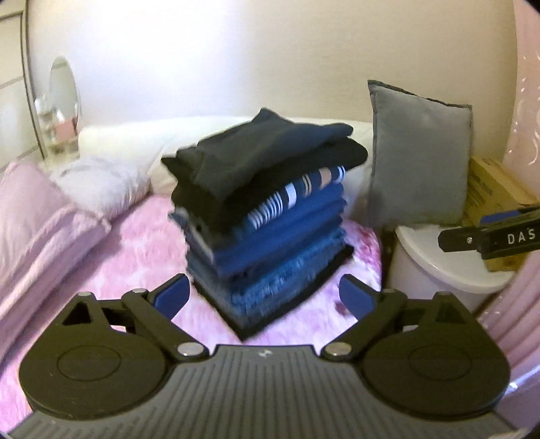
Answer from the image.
By my estimate, point 362,326 is 70 millimetres from the camera.
The distance between the lens and point 269,26 is 698 millimetres.
The distance from the camera to point 432,187 is 640 millimetres.
Straight-line distance, point 269,26 to point 115,122: 935 millimetres.
In the depth comparison of point 115,122 and point 210,341, the closer one is point 210,341.
